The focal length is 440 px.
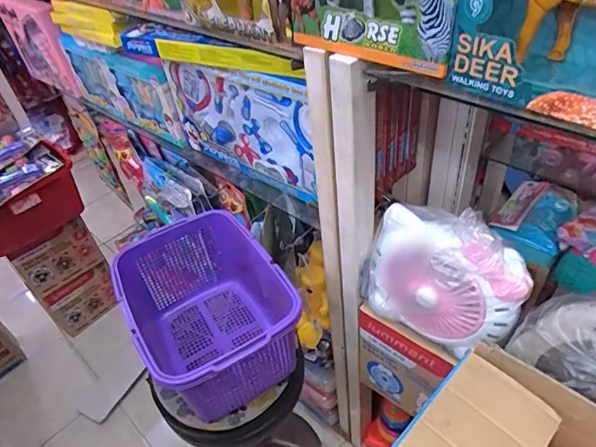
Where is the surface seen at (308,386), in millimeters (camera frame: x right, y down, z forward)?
(31, 485, 1324)

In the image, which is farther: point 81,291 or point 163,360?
point 81,291

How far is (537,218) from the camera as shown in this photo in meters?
1.095

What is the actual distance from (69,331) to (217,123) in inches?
50.26

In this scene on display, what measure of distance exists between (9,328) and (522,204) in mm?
1929

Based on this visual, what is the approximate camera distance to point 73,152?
256.8cm

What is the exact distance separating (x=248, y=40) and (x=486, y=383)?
630 millimetres

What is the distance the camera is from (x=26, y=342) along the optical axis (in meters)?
1.791

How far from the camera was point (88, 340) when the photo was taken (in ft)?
5.865

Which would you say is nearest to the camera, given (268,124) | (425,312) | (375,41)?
(375,41)

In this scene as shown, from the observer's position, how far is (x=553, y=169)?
6.884ft

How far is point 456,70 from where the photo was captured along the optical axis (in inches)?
20.46

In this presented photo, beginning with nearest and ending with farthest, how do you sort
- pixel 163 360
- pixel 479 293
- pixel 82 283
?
pixel 479 293, pixel 163 360, pixel 82 283

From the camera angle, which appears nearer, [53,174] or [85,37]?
[85,37]

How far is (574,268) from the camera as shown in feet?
3.300

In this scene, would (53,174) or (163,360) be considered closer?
(163,360)

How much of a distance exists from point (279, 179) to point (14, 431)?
1.425m

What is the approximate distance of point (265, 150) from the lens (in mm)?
969

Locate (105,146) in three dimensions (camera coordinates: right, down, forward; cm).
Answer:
(-67.4, -27.1, 155.4)

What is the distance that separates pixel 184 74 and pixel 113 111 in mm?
486

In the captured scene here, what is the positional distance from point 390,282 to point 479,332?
166 mm

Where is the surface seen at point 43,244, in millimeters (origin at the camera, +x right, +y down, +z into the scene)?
(-889, 75, 1554)

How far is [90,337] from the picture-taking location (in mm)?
1787
